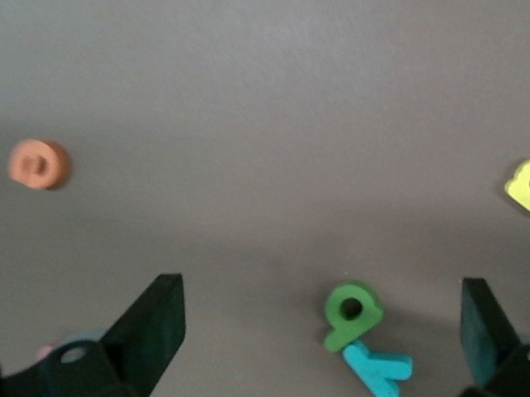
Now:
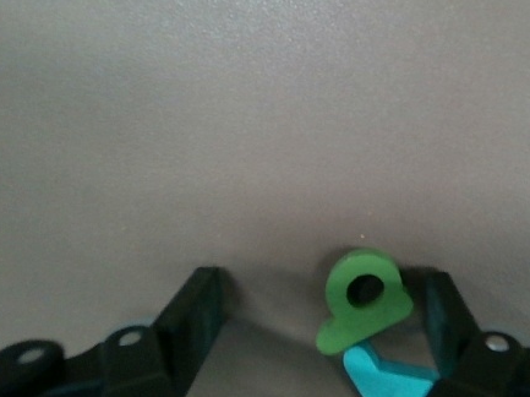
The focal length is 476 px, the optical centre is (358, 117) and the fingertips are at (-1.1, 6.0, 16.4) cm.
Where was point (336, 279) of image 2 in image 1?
[331, 301]
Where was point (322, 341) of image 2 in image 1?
[328, 343]
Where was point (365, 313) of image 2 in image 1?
[352, 322]
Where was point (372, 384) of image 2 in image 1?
[364, 367]
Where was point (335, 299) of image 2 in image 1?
[332, 315]
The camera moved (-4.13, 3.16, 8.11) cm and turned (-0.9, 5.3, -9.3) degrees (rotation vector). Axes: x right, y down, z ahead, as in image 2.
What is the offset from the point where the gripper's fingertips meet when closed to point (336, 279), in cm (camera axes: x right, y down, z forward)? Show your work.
In image 1: (331, 301)
Lens distortion: small
Corrected for the turn = (331, 301) rotated by (0.9, -5.3, 9.3) degrees = (258, 284)
Shift in x = 258 - 336 = -78 px
Pixels from centre = 258 - 358 = -100 px
Depth = (focal length × move right - pixels from centre × move ahead) / shift = (476 × (-4.13) - (-100) × 8.11) / (-78) = (-1965.88 - (-811)) / (-78) = -1154.88 / (-78) = 14.8 cm
Right of the camera = (x - centre x) × depth / focal length = (336 - 358) × 14.8 / 476 = -0.7 cm
Down from the camera = (y - centre y) × depth / focal length = (279 - 117) × 14.8 / 476 = 5.0 cm
From the fingertips = (right, down, depth) - fingertips = (-0.7, 5.0, 14.8) - (-1.1, 6.0, 16.4) = (0.4, -1.0, -1.6) cm
Would the fingertips close on that exact spot? maybe
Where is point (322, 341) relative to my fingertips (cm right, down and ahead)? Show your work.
In image 1: (328, 343)
Lens distortion: small
Corrected for the turn = (328, 343) rotated by (0.9, -5.3, 9.3) degrees = (248, 326)
Shift in x = 248 - 322 = -74 px
Pixels from centre = 248 - 358 = -110 px
Depth = (focal length × move right - pixels from centre × move ahead) / shift = (476 × (-4.13) - (-110) × 8.11) / (-74) = (-1965.88 - (-892.1)) / (-74) = -1073.78 / (-74) = 14.5 cm
Right of the camera = (x - centre x) × depth / focal length = (322 - 358) × 14.5 / 476 = -1.1 cm
Down from the camera = (y - centre y) × depth / focal length = (341 - 117) × 14.5 / 476 = 6.8 cm
From the fingertips = (right, down, depth) - fingertips = (-1.1, 6.8, 14.5) - (-1.1, 6.0, 16.4) = (0.0, 0.8, -1.9) cm
Would the fingertips close on that exact spot? yes
